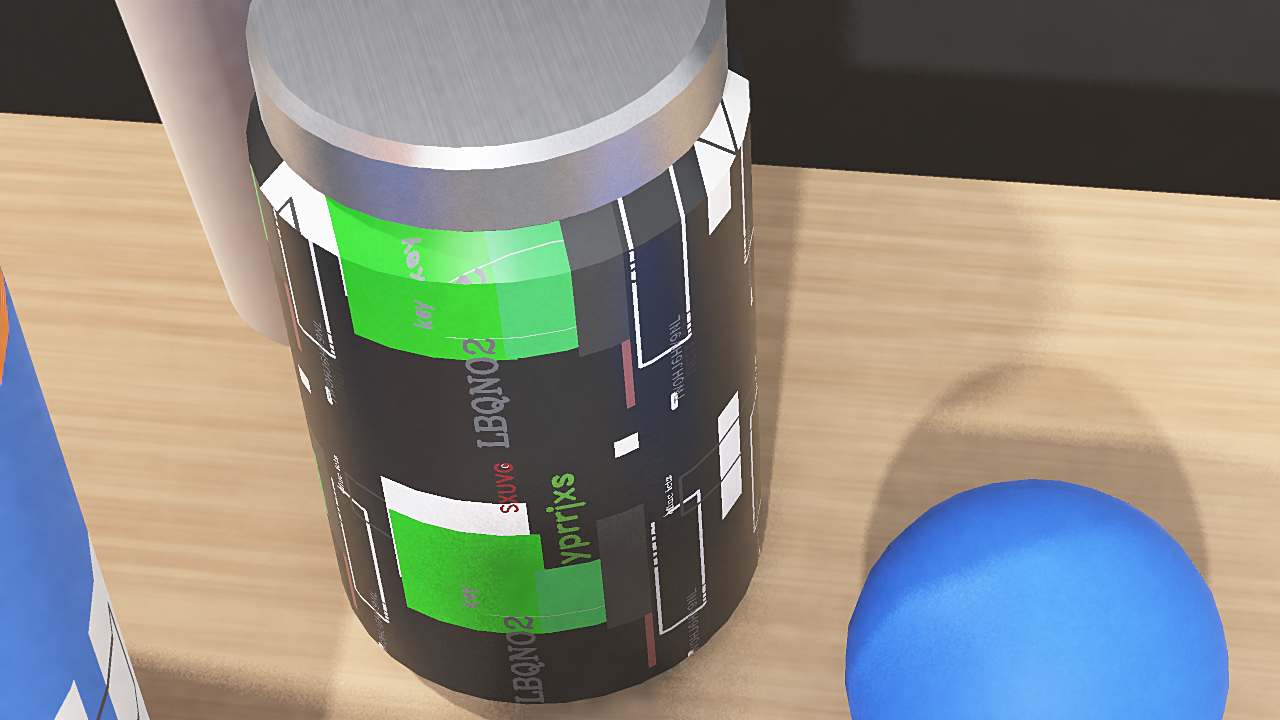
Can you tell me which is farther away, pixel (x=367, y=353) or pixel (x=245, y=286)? pixel (x=245, y=286)
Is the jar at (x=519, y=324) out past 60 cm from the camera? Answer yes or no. No
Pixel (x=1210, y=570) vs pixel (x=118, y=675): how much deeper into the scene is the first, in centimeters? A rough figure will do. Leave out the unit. 13
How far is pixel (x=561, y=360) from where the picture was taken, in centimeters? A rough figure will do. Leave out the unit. 35
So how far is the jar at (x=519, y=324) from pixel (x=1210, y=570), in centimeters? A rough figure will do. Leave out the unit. 14
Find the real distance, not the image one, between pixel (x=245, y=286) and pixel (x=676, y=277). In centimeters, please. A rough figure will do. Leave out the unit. 14
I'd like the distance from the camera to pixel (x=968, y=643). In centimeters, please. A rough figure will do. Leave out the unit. 36
